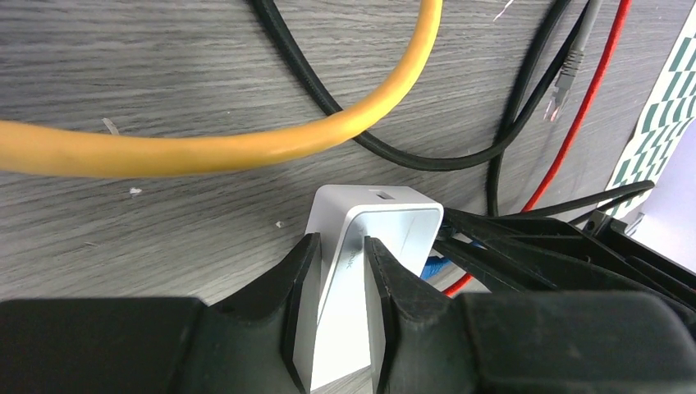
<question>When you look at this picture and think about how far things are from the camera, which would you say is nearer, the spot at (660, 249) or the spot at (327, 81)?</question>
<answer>The spot at (327, 81)</answer>
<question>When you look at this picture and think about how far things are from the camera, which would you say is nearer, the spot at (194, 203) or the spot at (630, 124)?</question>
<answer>The spot at (194, 203)</answer>
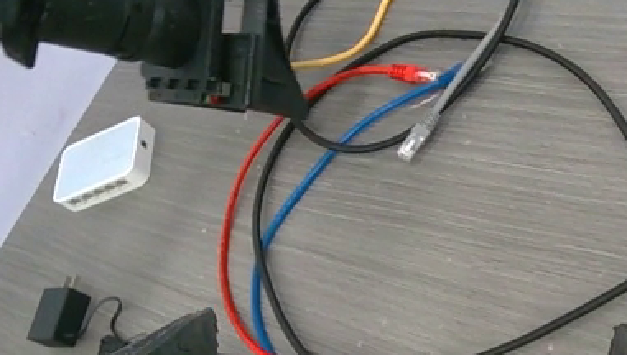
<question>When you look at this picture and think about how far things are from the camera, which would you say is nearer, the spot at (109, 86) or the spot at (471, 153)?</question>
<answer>The spot at (471, 153)</answer>
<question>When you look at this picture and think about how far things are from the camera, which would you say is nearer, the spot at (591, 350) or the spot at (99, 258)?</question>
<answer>The spot at (591, 350)</answer>
